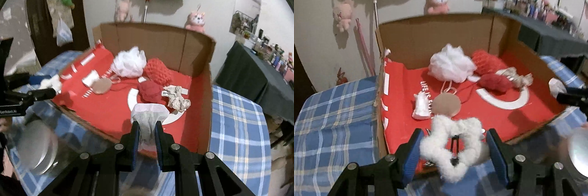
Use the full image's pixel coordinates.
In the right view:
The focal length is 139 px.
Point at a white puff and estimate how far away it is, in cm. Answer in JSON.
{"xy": [451, 66], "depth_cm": 26.7}
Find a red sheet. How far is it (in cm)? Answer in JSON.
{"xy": [499, 117], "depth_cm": 24.9}
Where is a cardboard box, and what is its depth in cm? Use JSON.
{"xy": [436, 38], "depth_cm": 30.8}
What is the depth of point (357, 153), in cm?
17.9
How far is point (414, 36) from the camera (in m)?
0.283
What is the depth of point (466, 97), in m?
0.281
